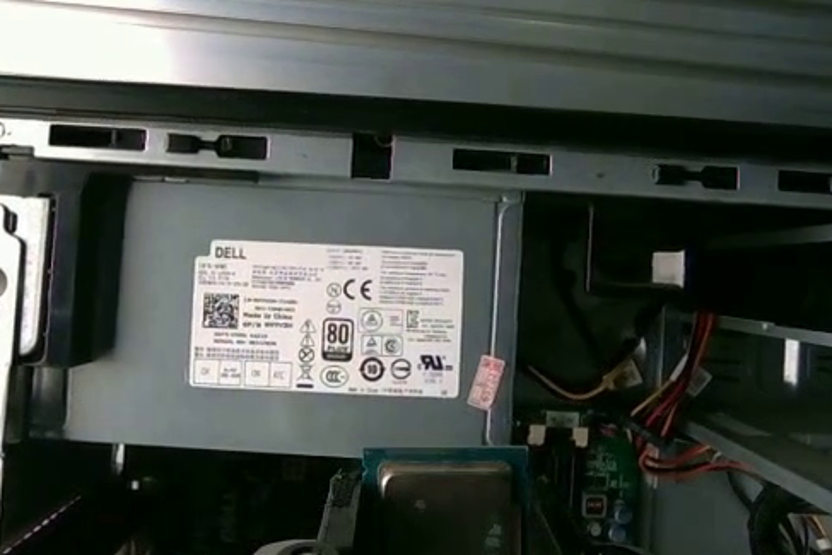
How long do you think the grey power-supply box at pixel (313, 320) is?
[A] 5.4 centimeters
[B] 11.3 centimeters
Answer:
B
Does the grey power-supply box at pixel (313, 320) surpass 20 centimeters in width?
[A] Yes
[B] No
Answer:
B
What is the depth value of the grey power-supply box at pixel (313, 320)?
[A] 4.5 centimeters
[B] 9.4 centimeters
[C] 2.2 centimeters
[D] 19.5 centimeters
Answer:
D
